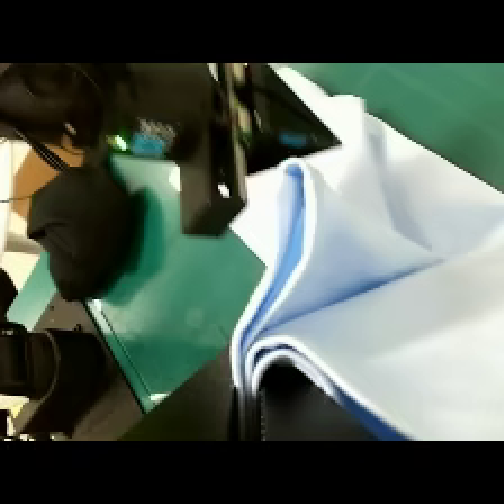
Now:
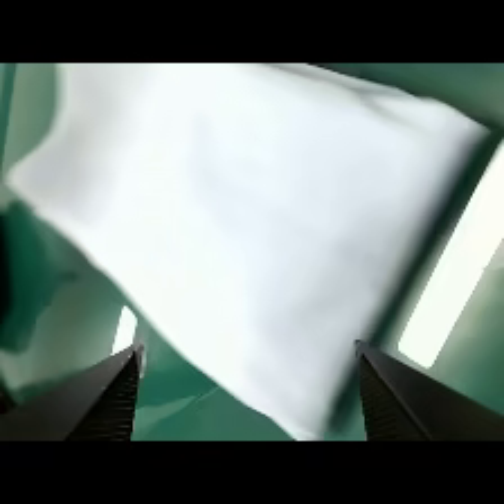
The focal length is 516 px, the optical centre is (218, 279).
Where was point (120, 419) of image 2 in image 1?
on the gripper
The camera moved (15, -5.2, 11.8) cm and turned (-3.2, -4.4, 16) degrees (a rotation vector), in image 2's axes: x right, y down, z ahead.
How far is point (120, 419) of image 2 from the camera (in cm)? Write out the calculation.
Same point in image 1: it moves with the camera, so can't triangulate
Depth by eye: about 15.0 cm
